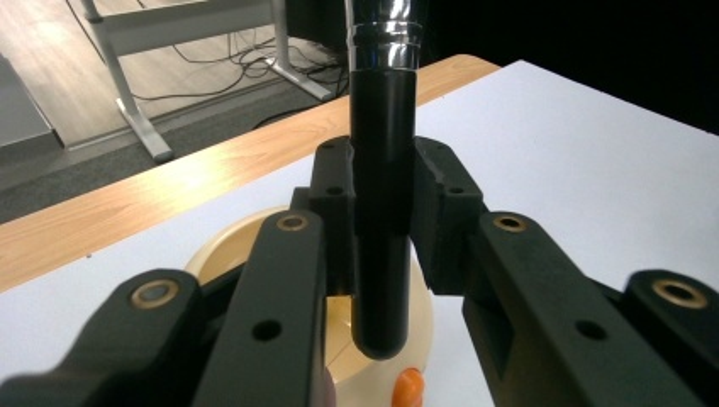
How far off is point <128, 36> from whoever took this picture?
142.6 centimetres

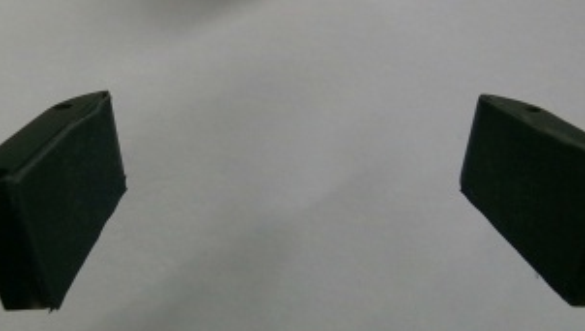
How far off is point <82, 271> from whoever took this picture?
13.1 centimetres

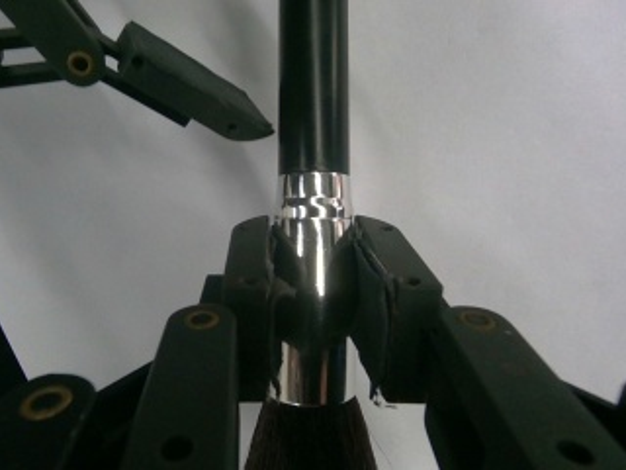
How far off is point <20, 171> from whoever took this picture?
14.5 centimetres

